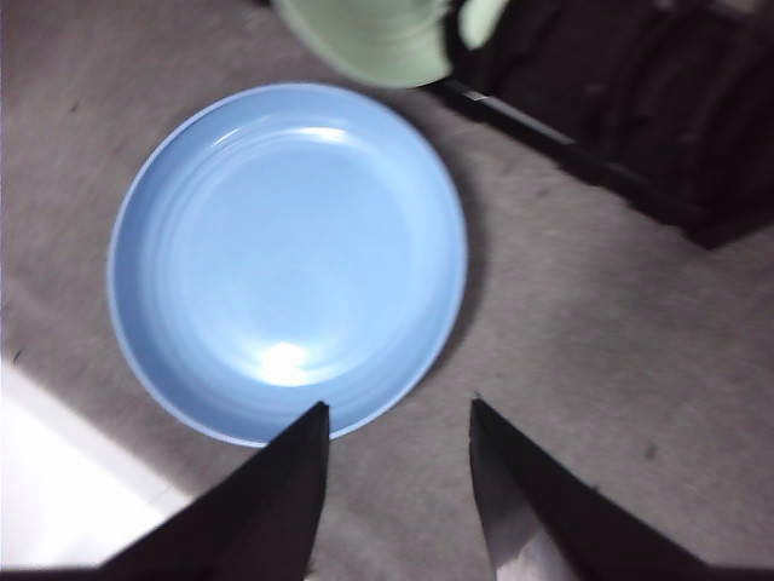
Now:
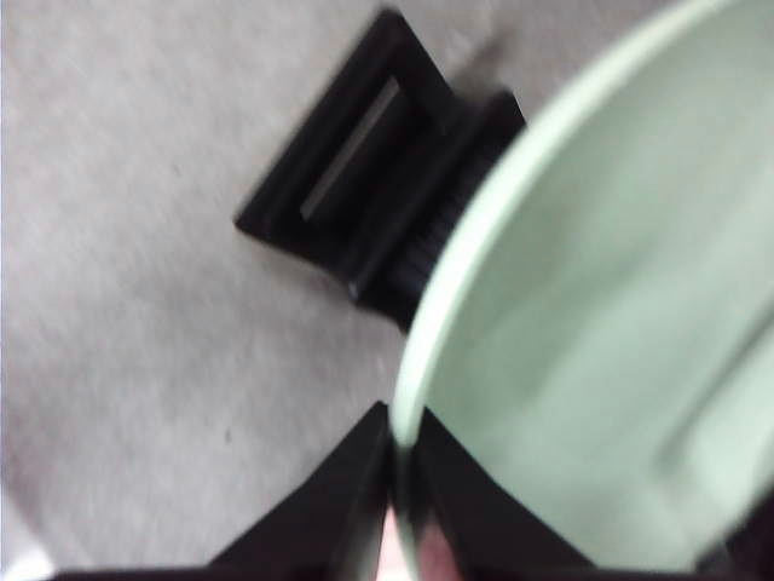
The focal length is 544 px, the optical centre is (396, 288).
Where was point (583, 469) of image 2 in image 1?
out of view
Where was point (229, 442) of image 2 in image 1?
[81, 115]
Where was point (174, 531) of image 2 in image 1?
[32, 202]
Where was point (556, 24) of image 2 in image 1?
out of view
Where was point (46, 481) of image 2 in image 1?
out of view
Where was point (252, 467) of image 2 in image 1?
[106, 130]
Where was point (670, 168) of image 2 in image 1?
out of view
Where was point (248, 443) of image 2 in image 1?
[100, 112]
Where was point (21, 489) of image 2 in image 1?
out of view
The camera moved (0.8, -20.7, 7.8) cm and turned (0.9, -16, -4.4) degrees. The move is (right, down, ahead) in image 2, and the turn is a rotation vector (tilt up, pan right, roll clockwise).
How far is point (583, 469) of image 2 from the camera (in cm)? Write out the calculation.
In image 1: out of view, so can't triangulate
Estimated depth: about 17.7 cm
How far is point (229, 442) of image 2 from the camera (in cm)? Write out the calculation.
In image 1: (81, 115)
Lens distortion: small
Without the rotation = (81, 115) rotated by (-0.9, 16, 4.4) degrees = (272, 126)
Parallax in y = 126 - 442 = -316 px
Pixels from centre = 126 - 288 = -162 px
Depth = (focal length * move down - pixels from centre * move ahead) / parallax = (544 * (-20.7) - (-162) * 7.8) / (-316) = (-11260.8 - (-1263.6)) / (-316) = -9997.2 / (-316) = 31.6 cm
